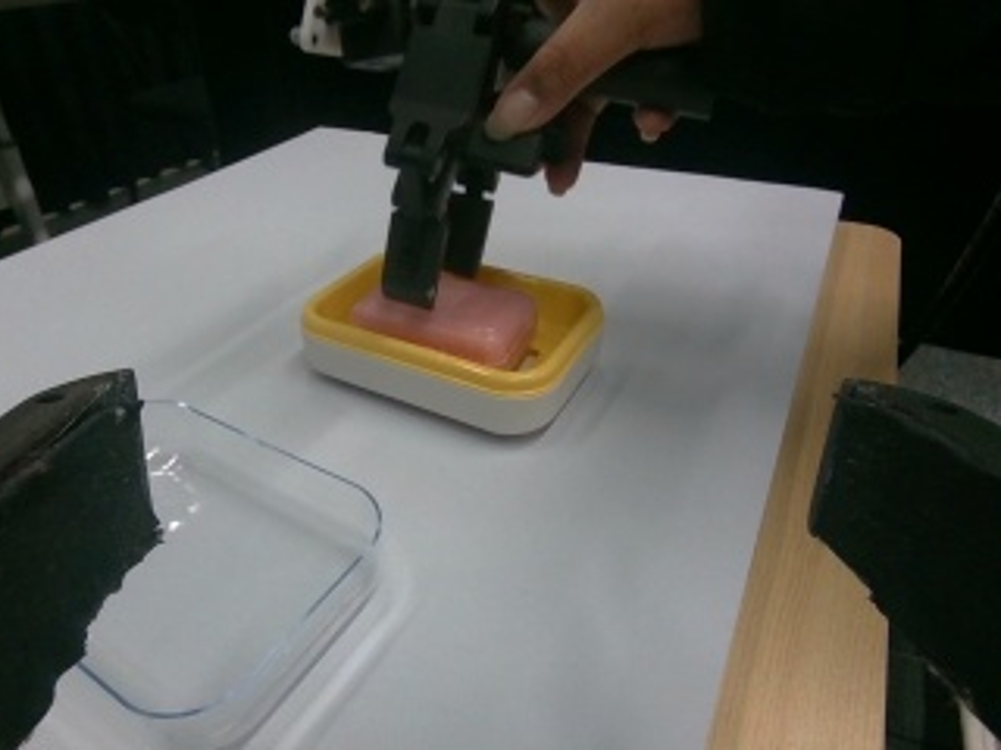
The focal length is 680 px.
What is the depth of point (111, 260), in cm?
47.4
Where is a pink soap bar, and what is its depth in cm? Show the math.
Position in the image: (477, 326)
Opposite edges: (368, 294), (529, 335)
Size in pixels = sqrt((529 - 368)**2 + (335 - 294)**2) = 166 px
Real size ~ 7.7 cm
Depth = focal length * real size / size in pixels = 680 * 7.7 / 166 = 31.5 cm
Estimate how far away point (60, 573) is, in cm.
7.1
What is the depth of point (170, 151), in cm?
253.5
